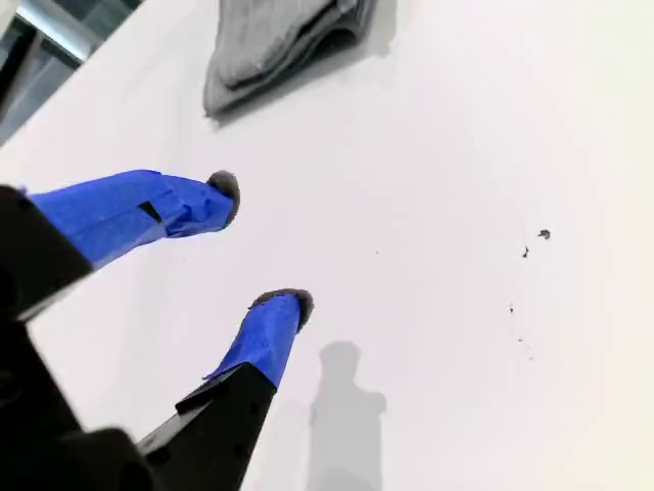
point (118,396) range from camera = 24.1 cm
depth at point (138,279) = 27.8 cm
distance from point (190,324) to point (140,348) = 3.6 cm
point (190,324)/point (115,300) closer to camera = Point (190,324)
